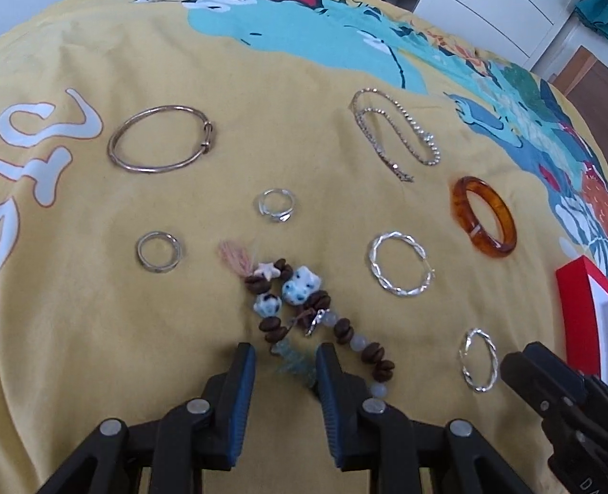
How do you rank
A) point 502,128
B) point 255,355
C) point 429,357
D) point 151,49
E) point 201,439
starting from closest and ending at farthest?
point 201,439, point 255,355, point 429,357, point 151,49, point 502,128

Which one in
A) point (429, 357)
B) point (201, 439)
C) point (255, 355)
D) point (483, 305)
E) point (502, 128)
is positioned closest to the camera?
point (201, 439)

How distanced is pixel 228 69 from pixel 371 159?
0.137 metres

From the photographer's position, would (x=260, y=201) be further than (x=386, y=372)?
Yes

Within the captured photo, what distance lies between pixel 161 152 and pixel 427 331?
179 millimetres

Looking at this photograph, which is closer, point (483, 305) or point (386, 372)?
point (386, 372)

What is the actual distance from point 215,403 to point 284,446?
39 mm

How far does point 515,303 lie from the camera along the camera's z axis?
0.573 ft

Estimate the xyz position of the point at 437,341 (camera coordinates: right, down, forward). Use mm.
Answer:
(73, 49, 139)

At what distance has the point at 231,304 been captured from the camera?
0.119 metres

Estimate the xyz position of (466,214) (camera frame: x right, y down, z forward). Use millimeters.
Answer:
(125, -28, 199)

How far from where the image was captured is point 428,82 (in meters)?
0.330

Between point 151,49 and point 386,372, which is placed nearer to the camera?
point 386,372

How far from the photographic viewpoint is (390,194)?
181 mm

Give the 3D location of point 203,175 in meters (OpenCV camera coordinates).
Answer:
(-0.055, -0.041, 0.152)

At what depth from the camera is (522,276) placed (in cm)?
19.2

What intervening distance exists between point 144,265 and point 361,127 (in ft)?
0.577

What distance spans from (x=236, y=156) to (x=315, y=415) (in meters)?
0.142

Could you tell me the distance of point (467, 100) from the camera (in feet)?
1.147

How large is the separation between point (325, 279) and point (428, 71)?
1.350 ft

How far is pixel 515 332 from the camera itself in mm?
160

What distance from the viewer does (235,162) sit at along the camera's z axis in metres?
0.161

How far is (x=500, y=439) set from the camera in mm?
119
